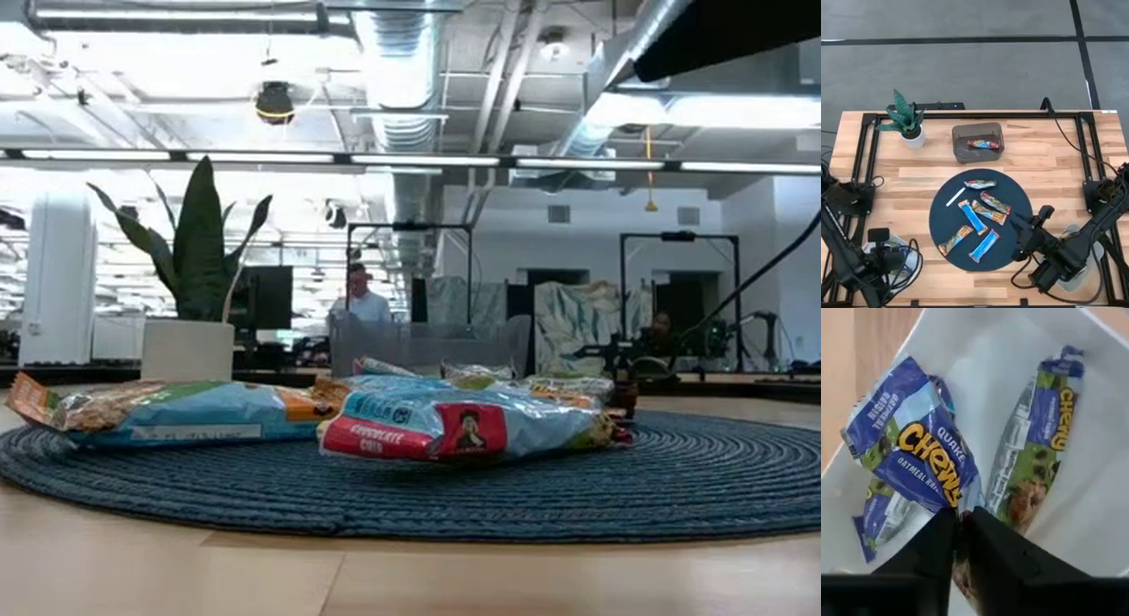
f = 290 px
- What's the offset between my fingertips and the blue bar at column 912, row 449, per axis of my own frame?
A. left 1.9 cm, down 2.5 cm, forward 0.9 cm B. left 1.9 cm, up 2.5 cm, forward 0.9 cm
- B
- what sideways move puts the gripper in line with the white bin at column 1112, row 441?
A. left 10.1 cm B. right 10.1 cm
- B
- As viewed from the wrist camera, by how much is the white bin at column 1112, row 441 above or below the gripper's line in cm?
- Up 1.1 cm.
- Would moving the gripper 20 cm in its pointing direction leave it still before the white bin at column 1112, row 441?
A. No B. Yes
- A
